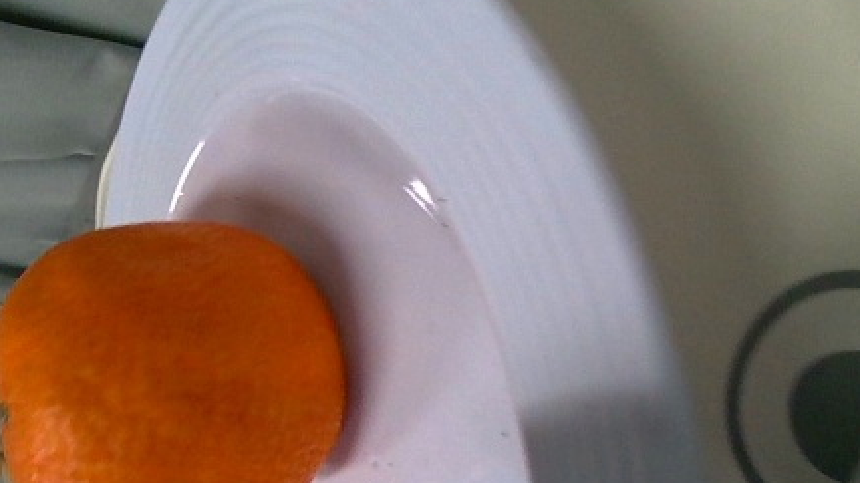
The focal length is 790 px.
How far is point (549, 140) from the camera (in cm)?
8.8
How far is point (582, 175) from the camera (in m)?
0.09
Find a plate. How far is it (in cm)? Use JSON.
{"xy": [344, 96], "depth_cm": 13.6}
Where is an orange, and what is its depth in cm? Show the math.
Pixel: (171, 378)
Edge pixels: (0, 406), (343, 365)
Span in the image = √((343 - 0)² + (406 - 365)²) = 345 px
True span ≈ 6.7 cm
Depth = focal length × true span / span in the image = 790 × 6.7 / 345 = 15.3 cm
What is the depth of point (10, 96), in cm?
31.8
